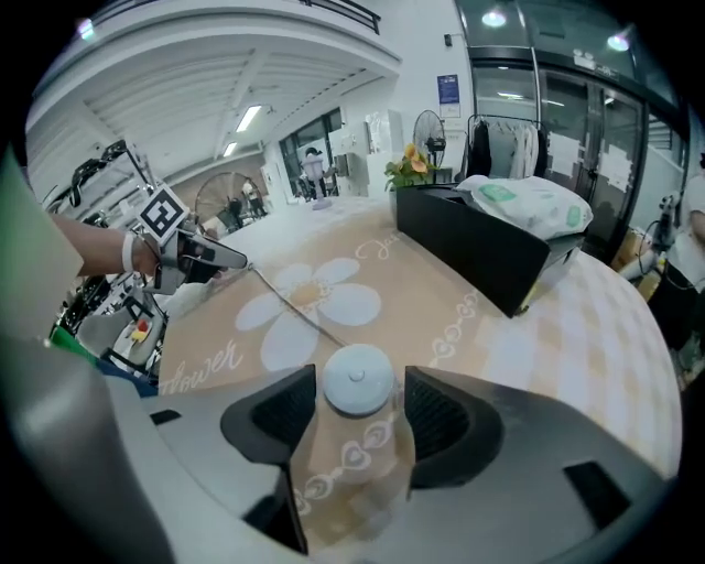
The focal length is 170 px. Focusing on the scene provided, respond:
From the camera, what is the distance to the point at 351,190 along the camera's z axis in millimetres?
3060

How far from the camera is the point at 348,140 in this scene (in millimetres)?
2416

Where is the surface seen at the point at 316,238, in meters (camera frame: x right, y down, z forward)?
(-0.088, -0.103, 0.346)

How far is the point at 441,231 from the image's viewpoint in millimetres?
202

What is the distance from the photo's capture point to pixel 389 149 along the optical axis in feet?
7.18

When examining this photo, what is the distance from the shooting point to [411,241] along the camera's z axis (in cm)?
27.5

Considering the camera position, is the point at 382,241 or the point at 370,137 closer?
the point at 382,241

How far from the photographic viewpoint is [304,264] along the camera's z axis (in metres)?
0.27

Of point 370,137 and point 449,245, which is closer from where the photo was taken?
point 449,245

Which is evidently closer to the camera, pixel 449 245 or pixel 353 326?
pixel 353 326

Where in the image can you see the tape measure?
(355, 376)

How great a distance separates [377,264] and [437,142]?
2.21m

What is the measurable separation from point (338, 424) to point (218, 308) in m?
0.23

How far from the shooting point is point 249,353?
0.15 m

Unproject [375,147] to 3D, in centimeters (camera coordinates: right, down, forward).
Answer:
(29.5, -234.7, 231.0)

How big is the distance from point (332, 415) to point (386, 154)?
305.6 cm

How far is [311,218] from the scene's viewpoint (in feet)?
1.57

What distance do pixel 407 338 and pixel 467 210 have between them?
0.480 feet
